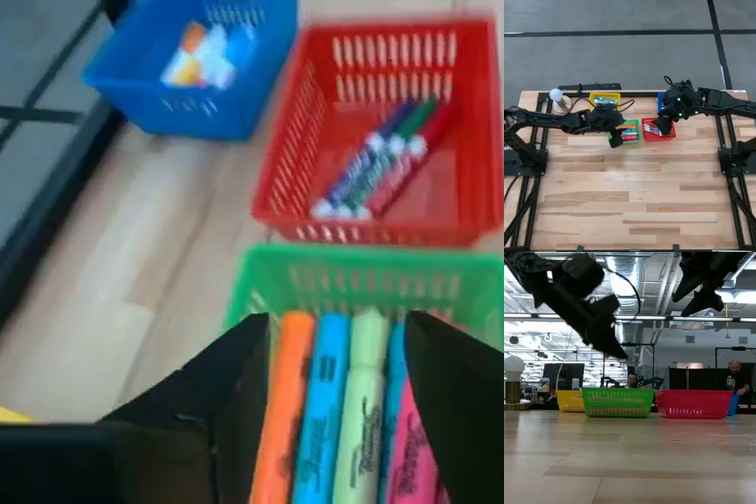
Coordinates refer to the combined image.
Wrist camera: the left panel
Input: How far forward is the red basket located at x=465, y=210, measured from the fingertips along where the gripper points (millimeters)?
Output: 140 mm
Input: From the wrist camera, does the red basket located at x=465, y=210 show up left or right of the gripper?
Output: right
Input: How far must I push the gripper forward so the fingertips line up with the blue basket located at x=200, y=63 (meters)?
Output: 0.281 m
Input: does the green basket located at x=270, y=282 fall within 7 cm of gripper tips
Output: no
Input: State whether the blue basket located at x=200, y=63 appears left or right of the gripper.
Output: left
